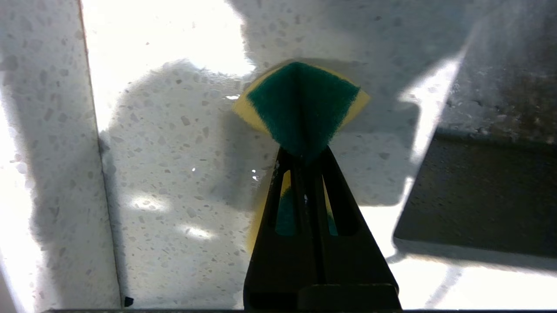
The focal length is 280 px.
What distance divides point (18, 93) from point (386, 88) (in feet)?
0.433

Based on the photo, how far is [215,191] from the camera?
0.475 ft

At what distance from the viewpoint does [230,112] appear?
12.7 cm

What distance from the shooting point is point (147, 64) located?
0.392 ft

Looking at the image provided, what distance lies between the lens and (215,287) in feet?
0.572

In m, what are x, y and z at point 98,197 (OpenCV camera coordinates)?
(-0.088, 0.018, 0.139)

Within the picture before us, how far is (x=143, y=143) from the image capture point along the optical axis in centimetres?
13.5

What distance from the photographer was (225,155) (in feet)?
0.448

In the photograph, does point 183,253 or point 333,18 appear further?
point 183,253

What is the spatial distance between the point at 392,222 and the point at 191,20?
0.135 m

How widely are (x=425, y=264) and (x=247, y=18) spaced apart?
0.519 ft

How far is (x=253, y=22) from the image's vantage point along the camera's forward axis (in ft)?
0.368

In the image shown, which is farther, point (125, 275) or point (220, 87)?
point (125, 275)

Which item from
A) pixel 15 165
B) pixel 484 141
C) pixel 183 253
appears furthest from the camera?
pixel 484 141

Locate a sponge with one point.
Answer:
(300,104)

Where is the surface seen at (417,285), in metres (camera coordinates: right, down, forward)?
(0.083, 0.075, 0.169)

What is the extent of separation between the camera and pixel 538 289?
6.58 inches

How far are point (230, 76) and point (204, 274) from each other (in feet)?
0.386
